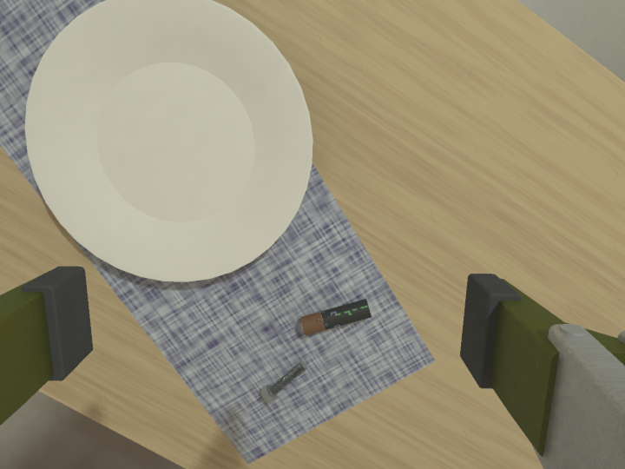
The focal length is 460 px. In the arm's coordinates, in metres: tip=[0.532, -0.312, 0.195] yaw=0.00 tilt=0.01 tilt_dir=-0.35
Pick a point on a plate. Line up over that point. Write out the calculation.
Plate: at (168, 137)
Going straight down, the gripper lands at: (298, 185)
Offset right in the image: about -0.114 m
Offset up in the image: about 0.037 m
Image right, in the arm's axes = (cos(yaw), sin(yaw)) = (cos(0.00), sin(0.00)) = (1.000, 0.000)
Image up, in the arm's axes = (-sin(yaw), cos(yaw)) = (0.000, 1.000)
Move = offset right * image right + offset up * image up = -0.114 * (1.000, 0.000) + 0.037 * (0.000, 1.000) = (-0.114, 0.037) m
New position = tip + move = (0.532, -0.312) + (-0.114, 0.037) = (0.418, -0.275) m
Distance to move = sqrt((-0.114)^2 + 0.037^2) = 0.120 m
Already lined up (within 0.02 m)? 0.120 >= 0.02, so no
